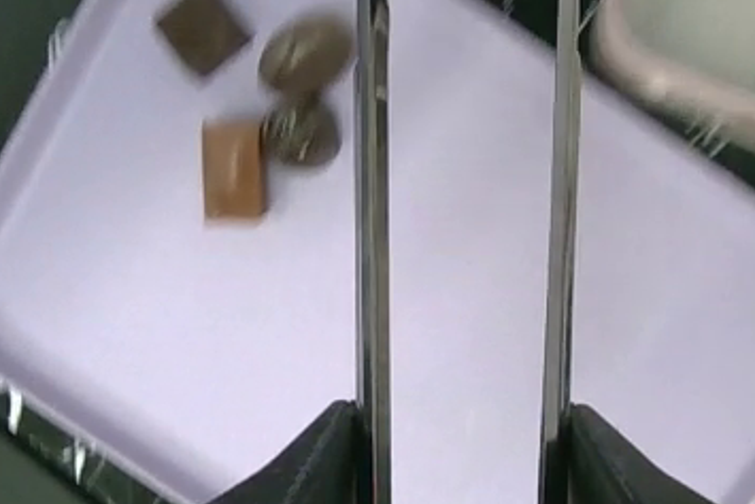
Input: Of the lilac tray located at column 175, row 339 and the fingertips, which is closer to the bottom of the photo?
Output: The fingertips are nearer the bottom of the photo than the lilac tray located at column 175, row 339.
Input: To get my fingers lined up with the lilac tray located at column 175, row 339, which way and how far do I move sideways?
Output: Something like 11.4 cm to the left.
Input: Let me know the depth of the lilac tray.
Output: Approximately 32.9 cm.
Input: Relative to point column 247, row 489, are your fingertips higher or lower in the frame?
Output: The fingertips are higher in the frame.
